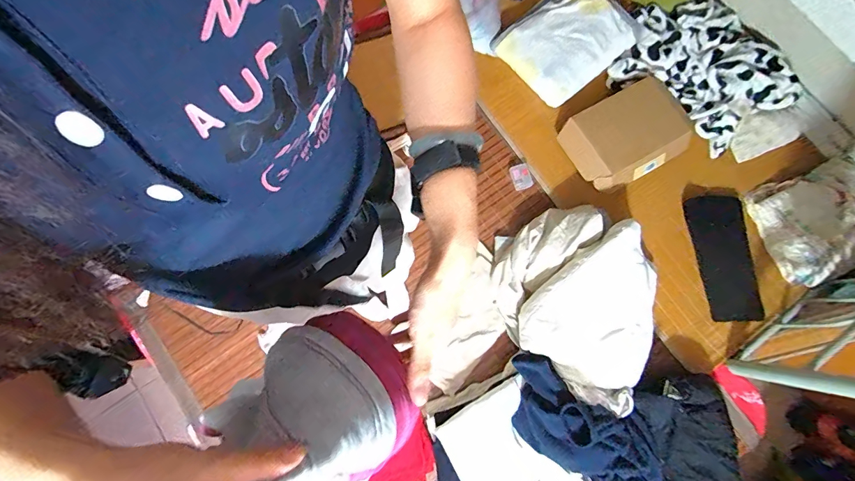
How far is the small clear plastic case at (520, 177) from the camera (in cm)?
137.8
